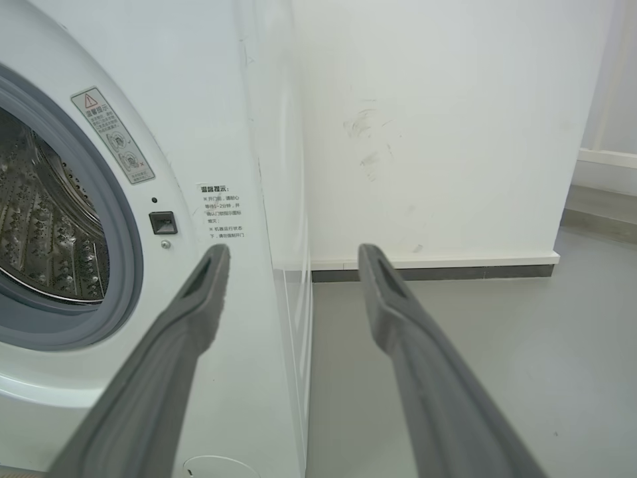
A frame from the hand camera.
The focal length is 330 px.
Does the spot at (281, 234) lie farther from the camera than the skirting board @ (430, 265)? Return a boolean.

False

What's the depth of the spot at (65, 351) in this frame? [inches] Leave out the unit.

15.2

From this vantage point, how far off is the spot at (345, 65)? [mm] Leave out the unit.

771

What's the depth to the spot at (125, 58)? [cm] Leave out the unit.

21.4

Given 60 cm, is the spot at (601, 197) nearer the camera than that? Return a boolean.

False

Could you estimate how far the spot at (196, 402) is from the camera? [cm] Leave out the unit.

38.8

